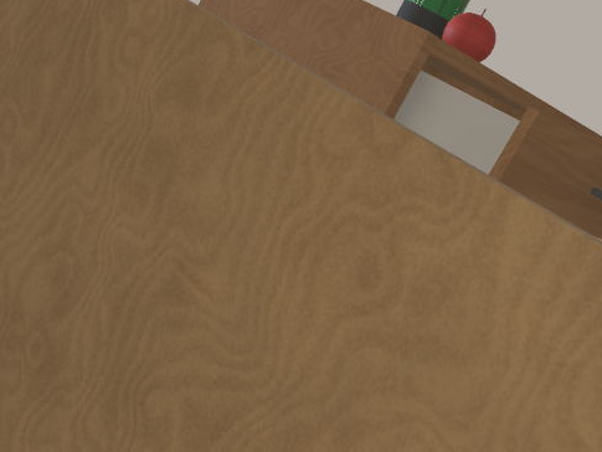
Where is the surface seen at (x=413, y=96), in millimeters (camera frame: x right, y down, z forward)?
(109, -125, 933)

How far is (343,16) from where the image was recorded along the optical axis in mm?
972

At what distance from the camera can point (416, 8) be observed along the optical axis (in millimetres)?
1241

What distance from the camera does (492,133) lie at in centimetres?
87.3

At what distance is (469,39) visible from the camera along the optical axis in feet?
3.881

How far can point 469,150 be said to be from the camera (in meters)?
0.884

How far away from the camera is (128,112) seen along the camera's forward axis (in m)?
0.657

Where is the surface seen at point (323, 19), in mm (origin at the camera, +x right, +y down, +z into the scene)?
(22, -212, 989)

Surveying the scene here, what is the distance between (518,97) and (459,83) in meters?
0.391

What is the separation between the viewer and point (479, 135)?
880mm

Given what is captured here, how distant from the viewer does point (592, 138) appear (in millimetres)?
1203

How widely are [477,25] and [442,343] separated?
81.2cm

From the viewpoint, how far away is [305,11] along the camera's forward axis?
1006mm

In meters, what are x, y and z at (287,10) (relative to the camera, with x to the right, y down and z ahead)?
(-0.015, -0.229, 1.023)
